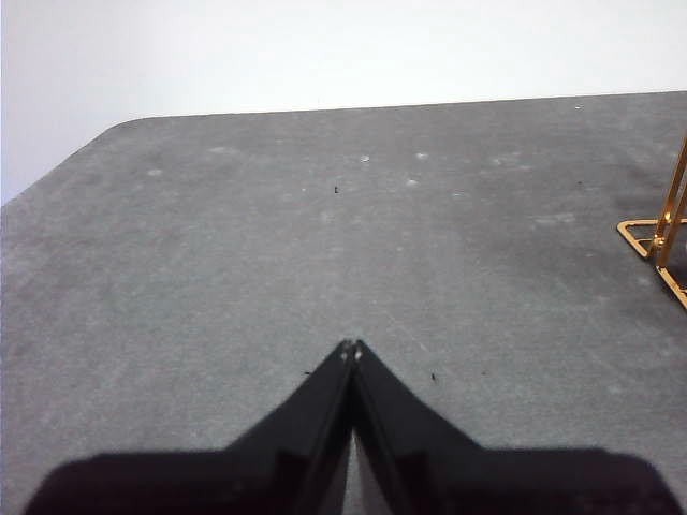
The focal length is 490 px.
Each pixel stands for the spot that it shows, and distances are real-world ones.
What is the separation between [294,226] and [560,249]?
0.22 meters

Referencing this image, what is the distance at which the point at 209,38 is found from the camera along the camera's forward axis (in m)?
0.67

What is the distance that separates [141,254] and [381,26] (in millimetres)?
450

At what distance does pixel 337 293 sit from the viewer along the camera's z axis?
350 mm

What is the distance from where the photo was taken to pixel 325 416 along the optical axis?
90 mm

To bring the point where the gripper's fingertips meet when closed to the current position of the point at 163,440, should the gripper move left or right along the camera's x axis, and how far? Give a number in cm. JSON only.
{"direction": "left", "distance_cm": 9.8}

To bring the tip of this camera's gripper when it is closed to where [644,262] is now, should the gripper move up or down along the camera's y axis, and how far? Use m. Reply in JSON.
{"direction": "up", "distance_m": 0.024}

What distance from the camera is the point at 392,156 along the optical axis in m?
0.56

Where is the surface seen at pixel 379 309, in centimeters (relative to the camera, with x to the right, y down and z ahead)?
(1.9, 3.5, 33.2)

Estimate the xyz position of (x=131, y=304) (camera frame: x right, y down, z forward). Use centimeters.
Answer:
(-16.0, 3.4, 35.6)

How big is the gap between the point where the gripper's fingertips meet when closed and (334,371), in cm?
2.4

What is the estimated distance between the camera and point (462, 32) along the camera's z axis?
2.165 feet

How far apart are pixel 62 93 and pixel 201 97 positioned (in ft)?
0.65

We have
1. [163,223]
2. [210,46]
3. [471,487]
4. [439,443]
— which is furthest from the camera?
[210,46]

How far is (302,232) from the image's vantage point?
0.43 m

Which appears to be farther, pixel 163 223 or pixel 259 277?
pixel 163 223

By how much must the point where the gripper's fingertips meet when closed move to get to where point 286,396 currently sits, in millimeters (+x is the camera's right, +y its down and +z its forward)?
(-37, 51, 143)

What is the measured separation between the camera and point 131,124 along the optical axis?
0.72m

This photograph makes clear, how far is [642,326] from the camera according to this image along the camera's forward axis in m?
0.30

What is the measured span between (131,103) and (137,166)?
0.626ft

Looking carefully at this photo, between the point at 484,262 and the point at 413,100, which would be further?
the point at 413,100

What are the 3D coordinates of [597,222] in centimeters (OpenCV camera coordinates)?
(20.5, -3.0, 40.8)

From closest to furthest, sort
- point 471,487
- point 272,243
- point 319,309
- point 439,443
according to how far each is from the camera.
point 471,487, point 439,443, point 319,309, point 272,243

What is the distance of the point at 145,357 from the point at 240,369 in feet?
0.21

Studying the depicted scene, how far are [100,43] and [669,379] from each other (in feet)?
2.46

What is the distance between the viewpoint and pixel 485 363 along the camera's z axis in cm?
28.6

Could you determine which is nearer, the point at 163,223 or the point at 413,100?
the point at 163,223
